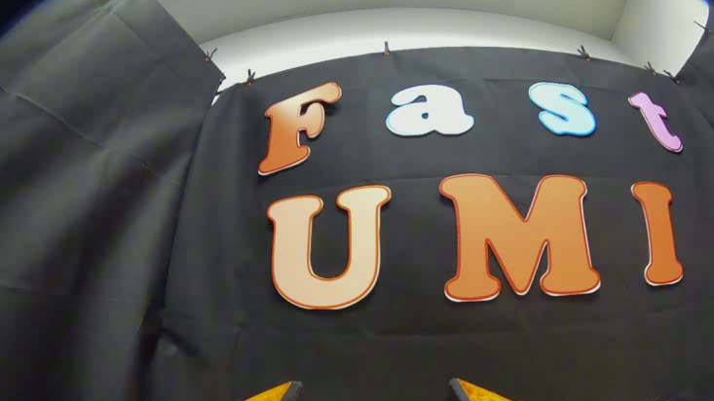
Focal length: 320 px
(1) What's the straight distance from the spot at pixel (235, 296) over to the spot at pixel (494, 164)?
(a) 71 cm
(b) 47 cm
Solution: a
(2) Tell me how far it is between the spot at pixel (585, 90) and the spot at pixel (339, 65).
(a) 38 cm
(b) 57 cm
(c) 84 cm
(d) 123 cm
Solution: c
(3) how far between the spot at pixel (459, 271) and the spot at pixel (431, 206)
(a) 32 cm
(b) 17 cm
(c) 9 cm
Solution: b
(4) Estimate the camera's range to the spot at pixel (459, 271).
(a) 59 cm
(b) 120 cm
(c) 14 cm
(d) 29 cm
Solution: a
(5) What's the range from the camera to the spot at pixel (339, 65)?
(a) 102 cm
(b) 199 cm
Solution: a
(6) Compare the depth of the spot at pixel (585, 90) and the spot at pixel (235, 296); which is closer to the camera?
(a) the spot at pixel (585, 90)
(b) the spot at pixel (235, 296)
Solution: b
